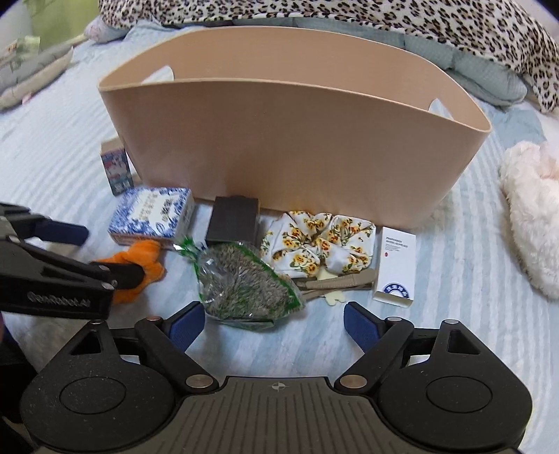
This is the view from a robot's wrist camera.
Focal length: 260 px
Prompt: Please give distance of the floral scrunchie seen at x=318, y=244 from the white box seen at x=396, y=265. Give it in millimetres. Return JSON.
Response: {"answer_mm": 62}

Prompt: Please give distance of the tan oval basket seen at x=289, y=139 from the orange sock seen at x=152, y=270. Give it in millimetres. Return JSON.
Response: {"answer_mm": 127}

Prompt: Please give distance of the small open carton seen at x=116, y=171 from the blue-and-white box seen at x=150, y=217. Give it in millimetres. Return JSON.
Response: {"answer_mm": 70}

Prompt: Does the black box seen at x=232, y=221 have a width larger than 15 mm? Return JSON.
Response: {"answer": true}

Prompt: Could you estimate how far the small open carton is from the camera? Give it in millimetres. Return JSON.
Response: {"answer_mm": 197}

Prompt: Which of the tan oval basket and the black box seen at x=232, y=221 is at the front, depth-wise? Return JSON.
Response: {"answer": "tan oval basket"}

